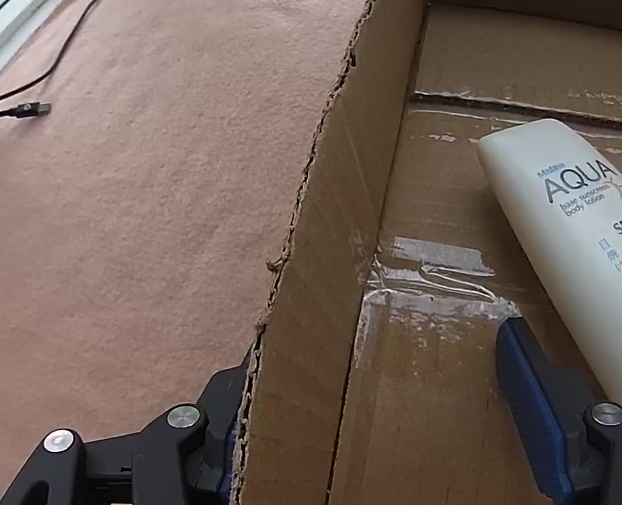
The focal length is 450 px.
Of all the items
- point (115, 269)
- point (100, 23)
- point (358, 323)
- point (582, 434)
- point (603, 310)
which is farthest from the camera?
point (100, 23)

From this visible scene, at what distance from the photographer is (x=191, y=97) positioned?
210 mm

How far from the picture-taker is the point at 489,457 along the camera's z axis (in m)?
0.10

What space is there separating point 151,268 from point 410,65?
0.14 metres

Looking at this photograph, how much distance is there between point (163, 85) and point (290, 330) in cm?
18.6

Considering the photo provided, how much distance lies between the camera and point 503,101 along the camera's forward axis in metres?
0.16

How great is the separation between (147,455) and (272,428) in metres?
0.02

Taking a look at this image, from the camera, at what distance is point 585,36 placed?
0.548 feet

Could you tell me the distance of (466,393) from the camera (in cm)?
11.1

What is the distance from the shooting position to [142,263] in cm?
17.4

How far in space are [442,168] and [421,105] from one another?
0.03 meters

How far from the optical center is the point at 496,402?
0.355 feet

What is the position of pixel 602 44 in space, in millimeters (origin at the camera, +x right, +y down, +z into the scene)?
(136, -99, 163)

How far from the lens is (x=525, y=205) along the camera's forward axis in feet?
0.36

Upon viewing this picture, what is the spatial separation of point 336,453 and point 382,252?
61 millimetres

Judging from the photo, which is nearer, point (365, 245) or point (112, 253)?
point (365, 245)

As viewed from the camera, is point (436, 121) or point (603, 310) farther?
point (436, 121)

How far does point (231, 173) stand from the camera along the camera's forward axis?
18.4 cm

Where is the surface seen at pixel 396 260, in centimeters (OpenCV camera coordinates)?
(2.6, 0.3, 13.4)

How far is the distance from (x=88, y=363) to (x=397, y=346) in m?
0.12

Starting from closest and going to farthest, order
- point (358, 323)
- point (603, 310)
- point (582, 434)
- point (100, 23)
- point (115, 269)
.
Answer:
point (582, 434) < point (603, 310) < point (358, 323) < point (115, 269) < point (100, 23)

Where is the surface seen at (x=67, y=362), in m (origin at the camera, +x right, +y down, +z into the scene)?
(-0.102, 0.046, 0.161)

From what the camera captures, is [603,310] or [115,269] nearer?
[603,310]
